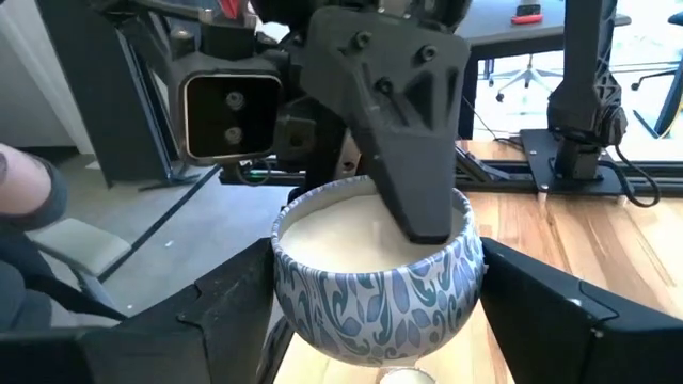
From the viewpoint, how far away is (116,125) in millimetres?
2465

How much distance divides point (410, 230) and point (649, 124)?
9.241 feet

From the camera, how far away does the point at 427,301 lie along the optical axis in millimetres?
80

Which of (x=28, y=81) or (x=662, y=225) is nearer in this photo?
(x=662, y=225)

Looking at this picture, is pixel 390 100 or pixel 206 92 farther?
pixel 206 92

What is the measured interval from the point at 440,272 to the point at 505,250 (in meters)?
0.026

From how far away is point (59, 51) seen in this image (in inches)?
88.79

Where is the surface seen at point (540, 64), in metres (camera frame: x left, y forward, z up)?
(-1.739, 3.095, 1.156)

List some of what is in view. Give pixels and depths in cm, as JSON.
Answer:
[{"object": "blue-patterned tealight cup", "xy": [374, 282], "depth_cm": 7.8}]

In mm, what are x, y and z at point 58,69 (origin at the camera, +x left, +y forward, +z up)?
(2248, 2663, 956)

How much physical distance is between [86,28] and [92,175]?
1.263 meters

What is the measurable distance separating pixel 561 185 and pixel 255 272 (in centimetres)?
56.9

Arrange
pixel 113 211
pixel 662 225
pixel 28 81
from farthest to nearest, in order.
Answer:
pixel 28 81
pixel 113 211
pixel 662 225

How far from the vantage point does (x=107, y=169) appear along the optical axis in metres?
2.671

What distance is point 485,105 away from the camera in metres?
2.923

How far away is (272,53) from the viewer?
0.510 feet

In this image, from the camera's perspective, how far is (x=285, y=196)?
2184mm

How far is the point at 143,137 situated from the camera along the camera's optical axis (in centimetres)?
248.4
